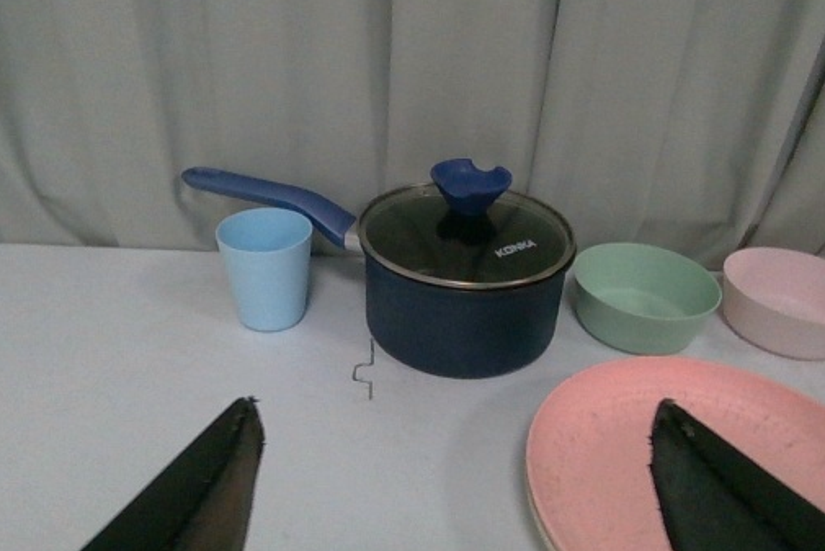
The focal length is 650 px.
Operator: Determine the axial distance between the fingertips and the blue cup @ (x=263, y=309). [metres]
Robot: 0.363 m.
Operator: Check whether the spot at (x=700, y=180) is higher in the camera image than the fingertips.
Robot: Yes.
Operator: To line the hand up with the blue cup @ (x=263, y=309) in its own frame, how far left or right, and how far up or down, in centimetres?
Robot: Left by 10.4 cm and down by 22.5 cm.
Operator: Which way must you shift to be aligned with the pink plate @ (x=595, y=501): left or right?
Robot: Right.
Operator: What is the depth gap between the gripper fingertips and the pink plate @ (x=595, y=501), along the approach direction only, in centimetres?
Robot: 18.8 cm.
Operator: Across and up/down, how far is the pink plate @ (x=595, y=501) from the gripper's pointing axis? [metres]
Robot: Right by 0.119 m and down by 0.246 m.
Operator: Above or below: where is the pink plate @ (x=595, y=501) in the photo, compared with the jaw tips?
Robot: Below.
